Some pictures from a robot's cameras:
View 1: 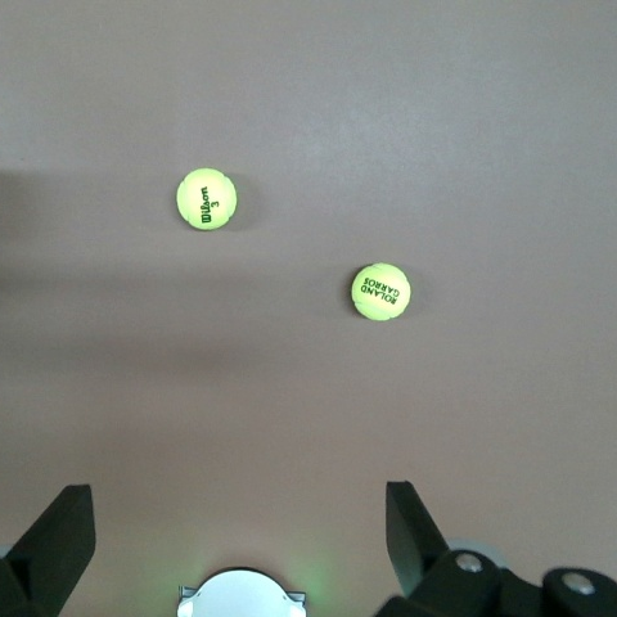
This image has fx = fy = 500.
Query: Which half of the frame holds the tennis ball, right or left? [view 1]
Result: left
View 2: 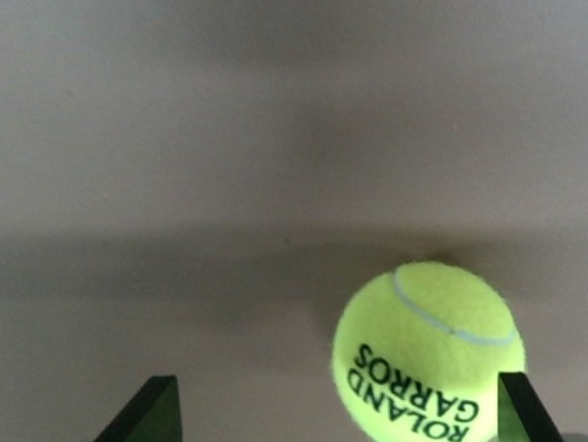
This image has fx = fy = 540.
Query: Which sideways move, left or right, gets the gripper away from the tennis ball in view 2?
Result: left
